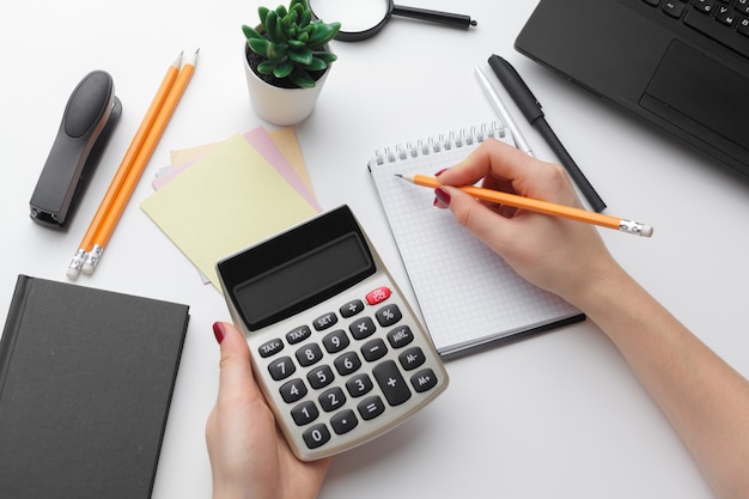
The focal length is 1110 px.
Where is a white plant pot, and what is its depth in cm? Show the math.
Pixel: (280, 98)
Opposite edges: (247, 84), (312, 110)
Span in pixels = sqrt((312 - 247)^2 + (110 - 84)^2) = 70 px
True span: about 5.3 cm
Distance from the camera = focal length * true span / span in pixels = 1110 * 5.3 / 70 = 84.0 cm
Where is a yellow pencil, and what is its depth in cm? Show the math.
Pixel: (541, 206)
Opposite edges: (397, 175), (651, 232)
Span in pixels = sqrt((651 - 397)^2 + (232 - 175)^2) = 260 px
True span: about 18.7 cm
Distance from the camera = focal length * true span / span in pixels = 1110 * 18.7 / 260 = 79.8 cm
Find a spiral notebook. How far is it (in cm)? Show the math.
Pixel: (456, 256)
Opposite edges: (399, 146), (504, 342)
Span in pixels = sqrt((504 - 399)^2 + (342 - 146)^2) = 222 px
True span: about 16.9 cm
Distance from the camera = focal length * true span / span in pixels = 1110 * 16.9 / 222 = 84.5 cm
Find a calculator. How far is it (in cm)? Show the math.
Pixel: (329, 335)
Opposite edges: (276, 235), (382, 433)
Span in pixels = sqrt((382 - 276)^2 + (433 - 235)^2) = 225 px
True span: about 15.6 cm
Distance from the camera = focal length * true span / span in pixels = 1110 * 15.6 / 225 = 77.0 cm
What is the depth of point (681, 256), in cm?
87.2
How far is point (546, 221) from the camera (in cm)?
81.2
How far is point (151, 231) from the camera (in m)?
0.82
